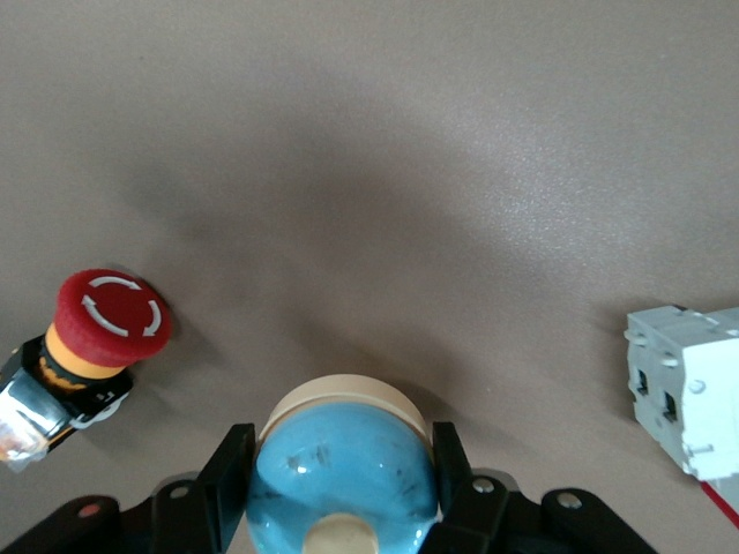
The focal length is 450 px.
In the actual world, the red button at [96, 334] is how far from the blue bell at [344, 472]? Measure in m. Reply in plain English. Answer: My estimate is 0.090 m.
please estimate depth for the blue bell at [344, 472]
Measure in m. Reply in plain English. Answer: About 0.119 m.
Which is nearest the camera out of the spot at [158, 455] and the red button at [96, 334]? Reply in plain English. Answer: It looks like the red button at [96, 334] is nearer.
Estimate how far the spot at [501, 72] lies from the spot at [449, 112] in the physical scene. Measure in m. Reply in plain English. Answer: Estimated: 0.020 m.
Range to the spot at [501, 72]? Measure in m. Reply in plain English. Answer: It's 0.142 m away.
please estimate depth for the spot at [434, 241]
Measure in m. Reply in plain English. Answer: It's roughly 0.156 m from the lens.
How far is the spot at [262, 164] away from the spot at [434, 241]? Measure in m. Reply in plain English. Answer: About 0.066 m, straight-line.
